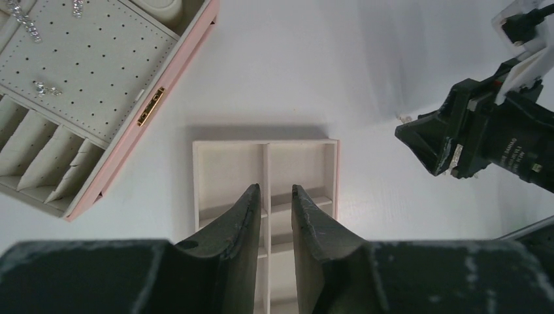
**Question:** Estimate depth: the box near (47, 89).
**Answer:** 21.3 centimeters

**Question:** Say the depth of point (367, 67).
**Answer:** 36.2 centimeters

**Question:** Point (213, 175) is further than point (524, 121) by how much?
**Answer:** 10.0 centimeters

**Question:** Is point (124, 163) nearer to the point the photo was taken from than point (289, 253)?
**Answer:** Yes

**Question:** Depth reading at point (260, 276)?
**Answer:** 34.5 centimeters

